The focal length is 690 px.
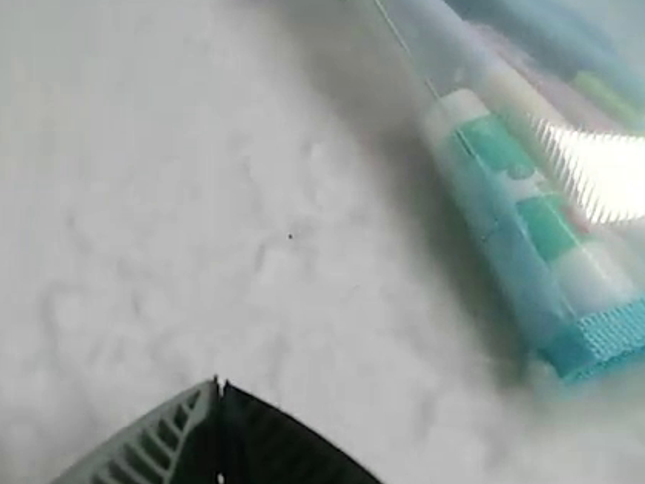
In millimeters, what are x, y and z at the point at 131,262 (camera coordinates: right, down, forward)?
(-56, 6, 200)

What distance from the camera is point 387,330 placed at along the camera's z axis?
187 millimetres

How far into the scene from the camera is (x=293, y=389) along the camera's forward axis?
17.9 centimetres

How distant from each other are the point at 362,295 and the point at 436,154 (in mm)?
51

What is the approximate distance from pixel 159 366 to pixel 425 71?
0.411ft

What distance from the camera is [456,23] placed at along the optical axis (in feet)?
0.775

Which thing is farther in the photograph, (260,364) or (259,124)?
(259,124)

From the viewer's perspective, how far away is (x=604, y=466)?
0.167 meters

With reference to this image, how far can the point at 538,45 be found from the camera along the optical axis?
23.7 centimetres

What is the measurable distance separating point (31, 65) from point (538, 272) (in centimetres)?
18.9

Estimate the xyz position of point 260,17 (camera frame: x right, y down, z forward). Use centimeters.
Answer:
(-2.3, -8.2, 25.5)

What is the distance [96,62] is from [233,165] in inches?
2.92

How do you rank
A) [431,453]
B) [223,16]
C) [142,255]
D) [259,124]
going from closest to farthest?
1. [431,453]
2. [142,255]
3. [259,124]
4. [223,16]

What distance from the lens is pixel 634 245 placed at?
192 millimetres

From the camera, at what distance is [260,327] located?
0.188 metres

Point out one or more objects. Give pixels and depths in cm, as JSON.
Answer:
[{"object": "pouch", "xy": [581, 147], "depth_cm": 21.1}]

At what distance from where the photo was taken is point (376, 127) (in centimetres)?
22.3

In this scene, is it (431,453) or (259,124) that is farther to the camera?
(259,124)
